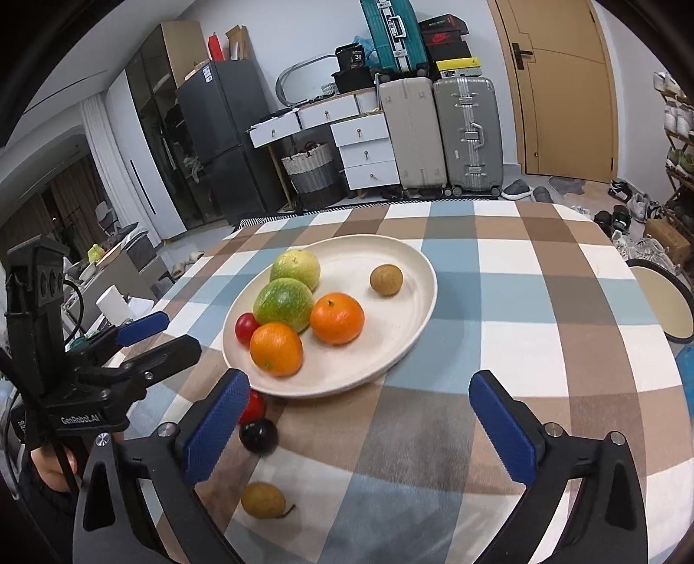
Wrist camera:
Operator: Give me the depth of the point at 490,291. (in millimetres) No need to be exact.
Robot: About 244 millimeters.
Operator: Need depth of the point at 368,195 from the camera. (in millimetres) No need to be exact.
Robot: About 2082 millimeters.
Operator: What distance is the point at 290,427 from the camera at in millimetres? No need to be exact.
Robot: About 188 millimeters.
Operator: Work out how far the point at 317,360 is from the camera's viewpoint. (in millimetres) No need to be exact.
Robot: About 231 millimeters.
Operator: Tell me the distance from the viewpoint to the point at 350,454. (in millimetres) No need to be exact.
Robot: About 162 millimeters.
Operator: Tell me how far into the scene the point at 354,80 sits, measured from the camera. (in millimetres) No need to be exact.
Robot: About 1400 millimeters.
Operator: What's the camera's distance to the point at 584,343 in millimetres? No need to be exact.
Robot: About 166 millimeters.
